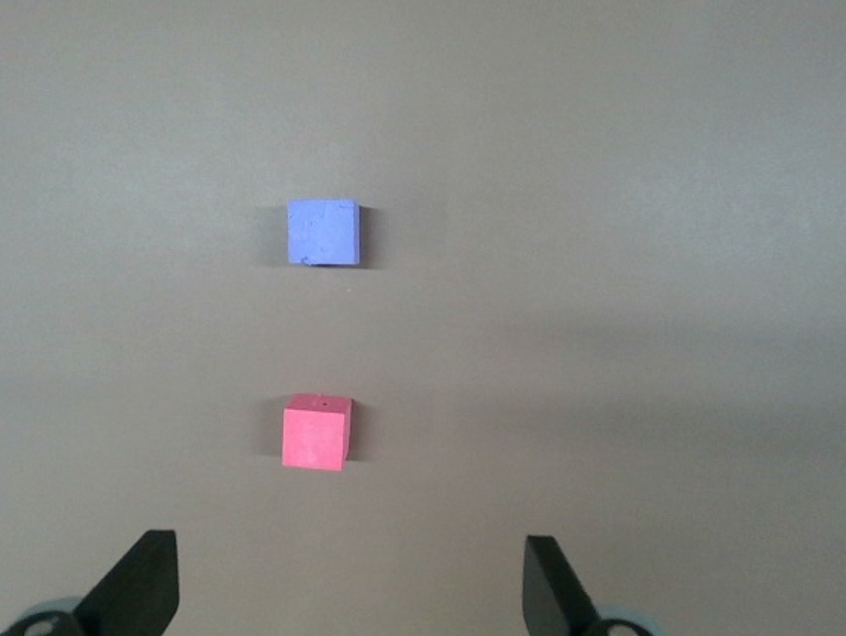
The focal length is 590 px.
Query: How much is the width of the red-pink cube located at (316, 434)? Round it.
Result: 7 cm
Query: What's the camera's distance to the purple-blue cube located at (323, 232)? Round it.
Result: 54 cm
Query: The purple-blue cube located at (323, 232) and the red-pink cube located at (316, 434): distance? Round it.
Result: 19 cm
Query: please estimate depth for the red-pink cube located at (316, 434)
Round it.
Result: 58 cm
